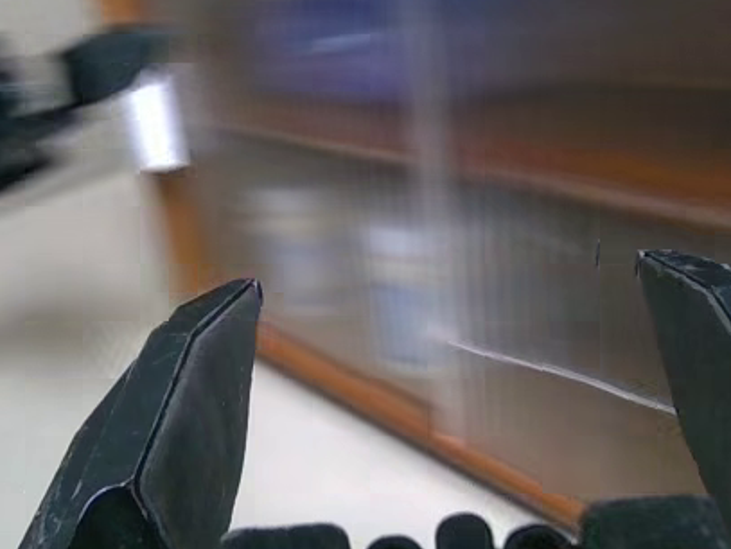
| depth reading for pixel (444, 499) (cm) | 27.7 |
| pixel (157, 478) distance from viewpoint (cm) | 6.9 |
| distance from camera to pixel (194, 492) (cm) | 7.7 |
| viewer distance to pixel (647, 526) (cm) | 6.2 |
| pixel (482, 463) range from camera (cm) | 28.7 |
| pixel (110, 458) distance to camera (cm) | 6.8 |
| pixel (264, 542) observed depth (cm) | 6.3 |
